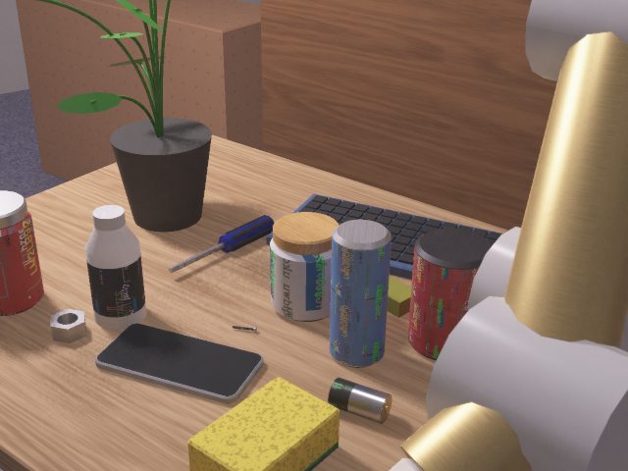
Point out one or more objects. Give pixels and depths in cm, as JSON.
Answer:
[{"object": "battery", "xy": [360, 399], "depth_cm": 71.9}, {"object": "nut", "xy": [68, 326], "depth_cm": 82.0}, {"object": "can", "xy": [442, 285], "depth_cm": 76.1}, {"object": "screwdriver", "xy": [234, 239], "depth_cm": 97.6}]

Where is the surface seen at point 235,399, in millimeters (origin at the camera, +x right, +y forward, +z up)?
(-70, 746, -145)

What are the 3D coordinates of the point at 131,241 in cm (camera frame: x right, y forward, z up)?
(-17.7, 82.0, -0.6)

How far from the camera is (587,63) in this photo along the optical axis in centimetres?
46.7

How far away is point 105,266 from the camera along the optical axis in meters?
0.810

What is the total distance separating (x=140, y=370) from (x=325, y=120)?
70.8 cm

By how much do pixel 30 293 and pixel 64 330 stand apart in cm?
7.5

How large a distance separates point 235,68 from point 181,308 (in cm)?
136.8

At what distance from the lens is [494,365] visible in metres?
0.409

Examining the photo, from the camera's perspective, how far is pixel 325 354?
0.812 m

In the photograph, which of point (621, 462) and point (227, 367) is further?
point (227, 367)

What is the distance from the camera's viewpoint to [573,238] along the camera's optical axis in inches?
16.84

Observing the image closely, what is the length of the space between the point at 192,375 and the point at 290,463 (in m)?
0.162

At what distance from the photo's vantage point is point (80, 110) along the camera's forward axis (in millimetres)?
886

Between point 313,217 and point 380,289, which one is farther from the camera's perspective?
point 313,217

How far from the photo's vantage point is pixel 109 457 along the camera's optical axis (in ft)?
2.251

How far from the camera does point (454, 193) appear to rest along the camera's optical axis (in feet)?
4.197

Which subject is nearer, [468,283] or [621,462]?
[621,462]
